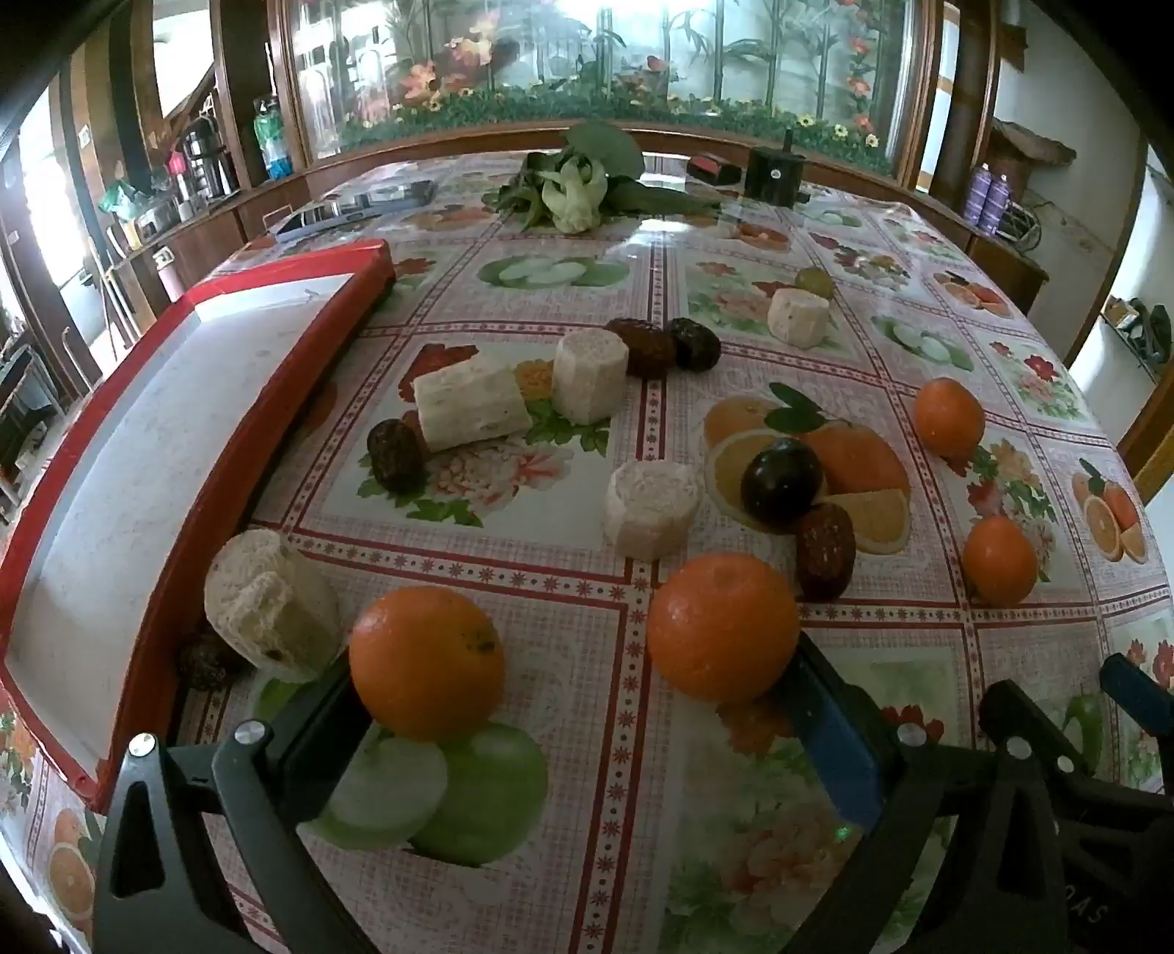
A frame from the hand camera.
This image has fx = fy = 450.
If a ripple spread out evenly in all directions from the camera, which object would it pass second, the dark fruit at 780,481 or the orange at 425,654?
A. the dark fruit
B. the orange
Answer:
A. the dark fruit
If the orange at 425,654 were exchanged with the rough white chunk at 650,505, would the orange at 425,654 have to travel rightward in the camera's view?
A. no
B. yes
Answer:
B. yes
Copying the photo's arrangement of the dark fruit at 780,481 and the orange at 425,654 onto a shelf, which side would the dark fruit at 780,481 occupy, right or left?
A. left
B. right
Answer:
B. right
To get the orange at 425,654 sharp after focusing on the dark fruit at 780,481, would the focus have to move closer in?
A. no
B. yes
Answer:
B. yes
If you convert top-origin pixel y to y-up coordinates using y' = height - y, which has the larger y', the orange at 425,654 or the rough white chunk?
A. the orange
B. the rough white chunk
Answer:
B. the rough white chunk
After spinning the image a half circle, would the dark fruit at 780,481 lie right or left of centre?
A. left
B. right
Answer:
A. left
